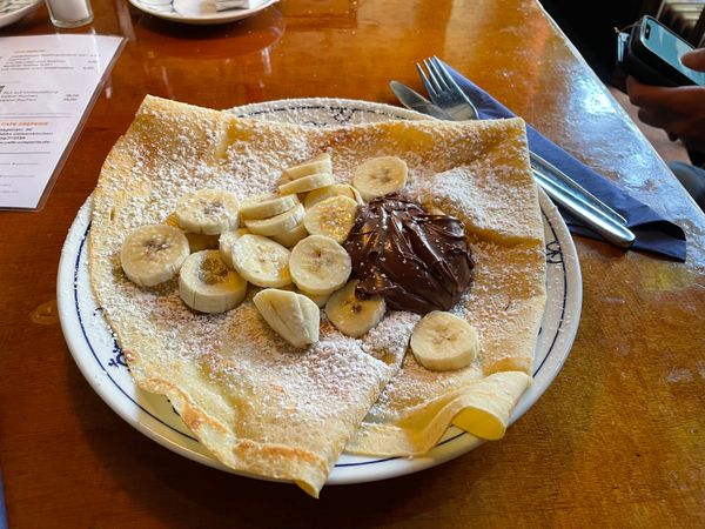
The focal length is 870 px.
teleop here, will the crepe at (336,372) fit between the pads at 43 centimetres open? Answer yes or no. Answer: yes
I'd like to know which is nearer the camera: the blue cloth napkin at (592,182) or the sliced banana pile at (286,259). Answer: the sliced banana pile
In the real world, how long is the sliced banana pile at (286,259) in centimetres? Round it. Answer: 21 centimetres
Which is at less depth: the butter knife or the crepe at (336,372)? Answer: the crepe
